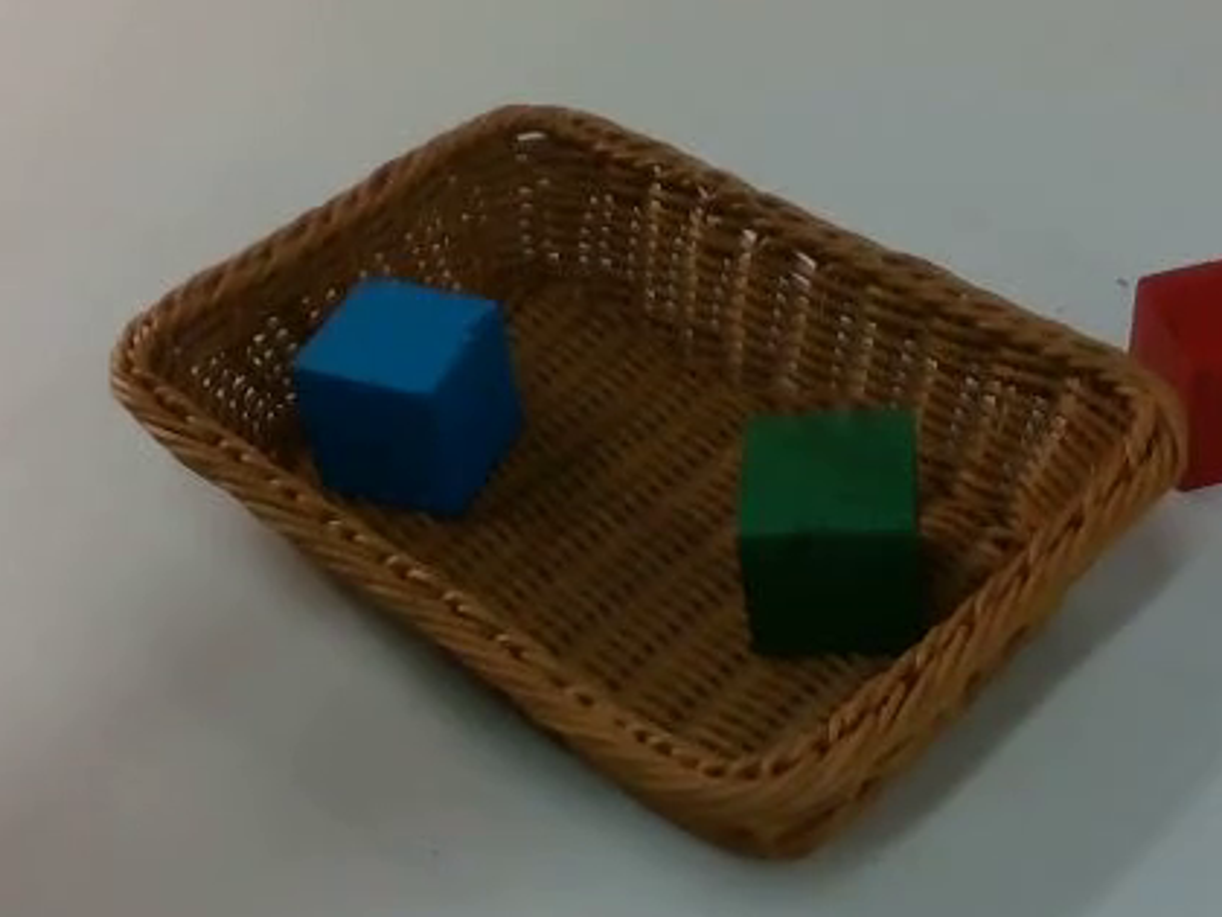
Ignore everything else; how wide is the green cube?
4.7 cm
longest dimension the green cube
7.0 cm
